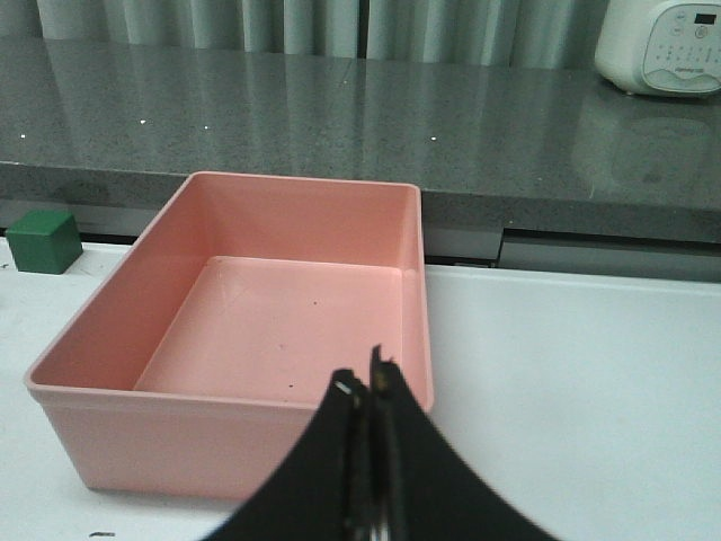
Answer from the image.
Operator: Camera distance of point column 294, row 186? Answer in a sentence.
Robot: That's 578 mm.
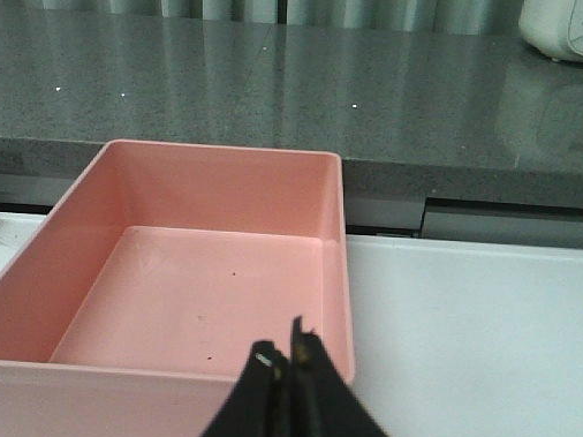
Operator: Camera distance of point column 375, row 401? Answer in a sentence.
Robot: That's 436 mm.
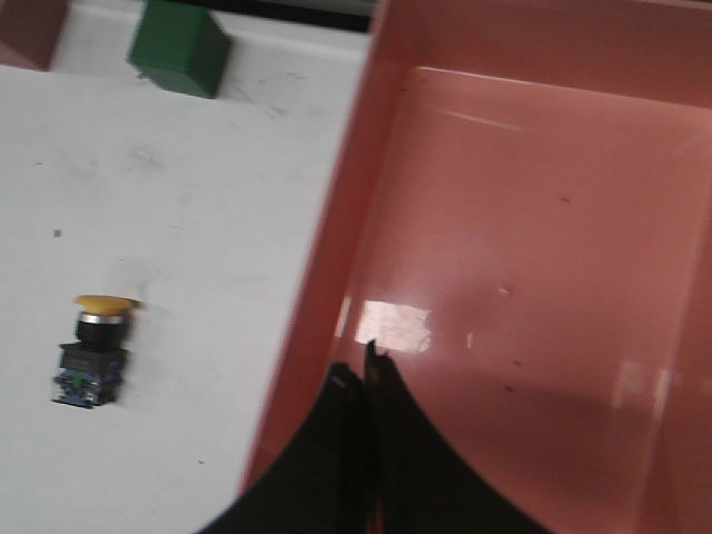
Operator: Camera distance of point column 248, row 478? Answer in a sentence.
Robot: That's 291 mm.
